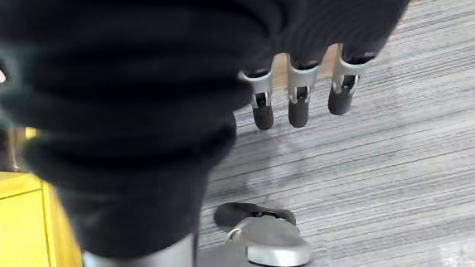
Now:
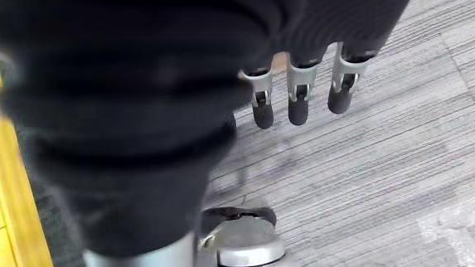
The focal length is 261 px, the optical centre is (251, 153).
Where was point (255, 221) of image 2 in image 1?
[280, 222]
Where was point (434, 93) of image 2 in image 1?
[474, 121]
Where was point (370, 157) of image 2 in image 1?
[399, 176]
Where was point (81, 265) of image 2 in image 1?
hidden
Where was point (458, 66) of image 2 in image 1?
out of view
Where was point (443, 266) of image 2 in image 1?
out of view
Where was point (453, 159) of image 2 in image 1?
out of view
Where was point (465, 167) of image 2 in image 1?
out of view
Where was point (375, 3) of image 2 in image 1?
on the gripper
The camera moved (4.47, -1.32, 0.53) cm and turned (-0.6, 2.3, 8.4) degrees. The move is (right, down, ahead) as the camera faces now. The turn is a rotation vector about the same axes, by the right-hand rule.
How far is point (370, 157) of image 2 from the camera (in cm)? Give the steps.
In image 1: (399, 176)
Lens distortion: small
With the camera's turn undone = (399, 176) rotated by (0.6, -2.3, -8.4) degrees = (387, 152)
Parallax in x = 387 − 370 = 17 px
Pixels from centre = 387 − 251 = 136 px
Depth = (focal length × move right − pixels from centre × move ahead) / parallax = (261 × 4.47 − 136 × 0.53) / 17 = (1166.67 − 72.08) / 17 = 1094.59 / 17 = 64.4 cm
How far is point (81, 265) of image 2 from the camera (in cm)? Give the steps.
In image 1: hidden, so can't triangulate
Depth ≈ 55.0 cm
